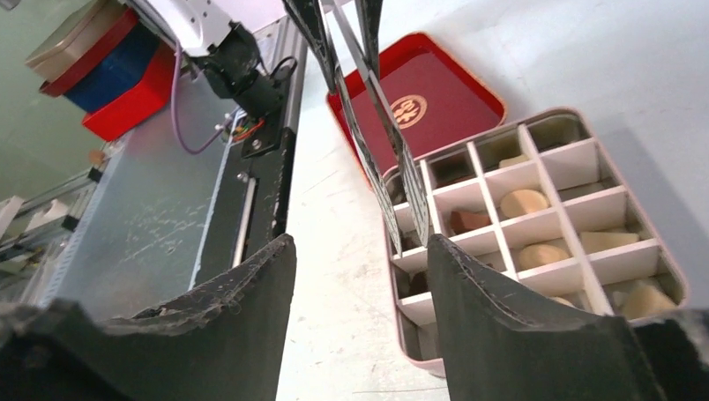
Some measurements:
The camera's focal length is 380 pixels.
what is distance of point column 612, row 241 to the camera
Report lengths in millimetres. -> 272 mm
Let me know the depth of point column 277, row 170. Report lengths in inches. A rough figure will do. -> 21 in
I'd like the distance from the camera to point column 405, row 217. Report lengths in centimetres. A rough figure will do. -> 35 cm
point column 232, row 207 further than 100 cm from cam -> no
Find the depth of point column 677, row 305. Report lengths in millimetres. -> 224 mm
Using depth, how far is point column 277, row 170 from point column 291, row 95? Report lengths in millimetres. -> 154 mm
